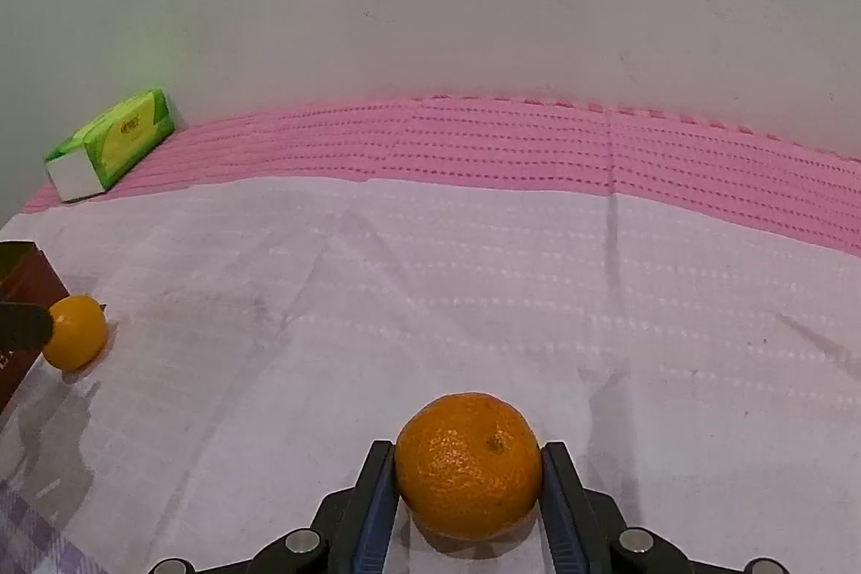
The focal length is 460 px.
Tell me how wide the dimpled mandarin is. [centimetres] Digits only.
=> 3.6
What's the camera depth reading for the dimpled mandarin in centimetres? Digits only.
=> 10.2
